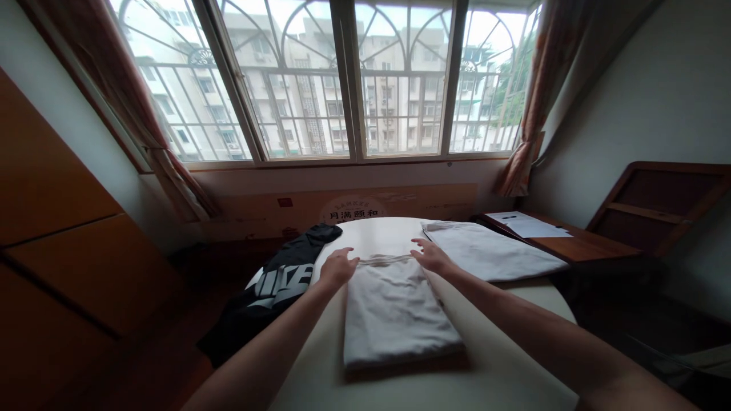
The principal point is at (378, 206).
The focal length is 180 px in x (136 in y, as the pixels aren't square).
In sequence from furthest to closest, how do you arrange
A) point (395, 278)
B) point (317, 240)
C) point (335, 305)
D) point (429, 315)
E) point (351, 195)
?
point (351, 195) > point (317, 240) > point (395, 278) > point (335, 305) > point (429, 315)

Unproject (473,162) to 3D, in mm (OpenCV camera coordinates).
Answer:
(837, -515, 1607)

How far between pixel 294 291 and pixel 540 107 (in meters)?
2.018

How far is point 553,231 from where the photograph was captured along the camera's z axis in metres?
1.190

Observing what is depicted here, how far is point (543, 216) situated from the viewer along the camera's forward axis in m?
1.548

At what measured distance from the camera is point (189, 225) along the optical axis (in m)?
1.244

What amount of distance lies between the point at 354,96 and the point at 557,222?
6.381 ft

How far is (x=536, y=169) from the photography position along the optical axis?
162.3 cm

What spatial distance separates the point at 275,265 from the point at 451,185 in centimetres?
157.5

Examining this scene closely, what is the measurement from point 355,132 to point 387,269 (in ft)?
4.248

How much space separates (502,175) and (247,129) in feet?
6.900

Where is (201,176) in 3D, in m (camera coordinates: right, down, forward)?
(-1.242, -0.276, 1.282)

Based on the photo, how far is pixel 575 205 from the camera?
4.407ft

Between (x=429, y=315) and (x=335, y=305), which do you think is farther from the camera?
(x=335, y=305)

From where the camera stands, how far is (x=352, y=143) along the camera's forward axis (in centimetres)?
138.0

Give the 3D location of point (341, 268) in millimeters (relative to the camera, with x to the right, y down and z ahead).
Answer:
(-83, 183, 404)

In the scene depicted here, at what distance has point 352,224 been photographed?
1570mm

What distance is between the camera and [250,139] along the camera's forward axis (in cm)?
126.3

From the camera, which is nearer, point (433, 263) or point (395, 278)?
point (433, 263)

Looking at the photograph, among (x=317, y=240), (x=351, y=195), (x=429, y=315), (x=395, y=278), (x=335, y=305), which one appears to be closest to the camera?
(x=429, y=315)

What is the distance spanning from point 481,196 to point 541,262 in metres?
1.393

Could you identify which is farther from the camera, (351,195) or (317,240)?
(351,195)

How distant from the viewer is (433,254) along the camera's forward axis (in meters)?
0.447
